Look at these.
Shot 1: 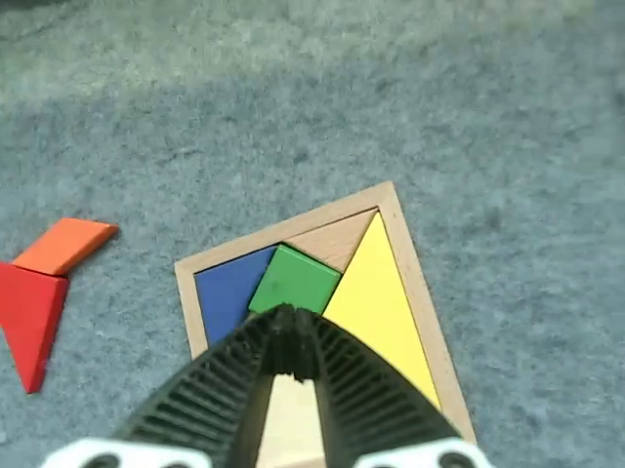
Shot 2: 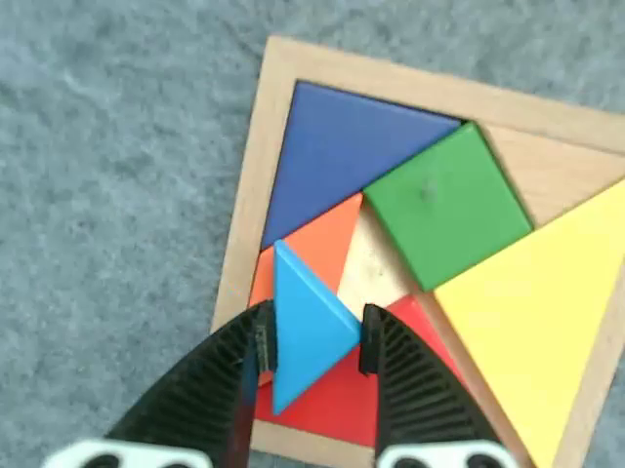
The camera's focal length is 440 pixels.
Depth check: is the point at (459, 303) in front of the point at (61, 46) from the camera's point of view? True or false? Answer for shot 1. true
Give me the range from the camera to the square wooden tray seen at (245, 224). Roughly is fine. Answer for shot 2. approx. 129 mm
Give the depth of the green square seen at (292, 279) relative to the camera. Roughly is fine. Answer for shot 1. approx. 208 mm
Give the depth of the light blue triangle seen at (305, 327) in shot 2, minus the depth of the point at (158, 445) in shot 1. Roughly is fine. 43 mm
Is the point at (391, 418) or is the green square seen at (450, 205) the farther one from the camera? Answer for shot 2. the green square seen at (450, 205)
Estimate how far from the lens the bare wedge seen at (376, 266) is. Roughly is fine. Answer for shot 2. approx. 135 mm
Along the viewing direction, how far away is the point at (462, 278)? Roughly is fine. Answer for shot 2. approx. 126 mm
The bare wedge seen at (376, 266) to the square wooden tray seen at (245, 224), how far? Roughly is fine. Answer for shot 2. approx. 42 mm
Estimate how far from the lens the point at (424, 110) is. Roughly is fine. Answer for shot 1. approx. 211 mm
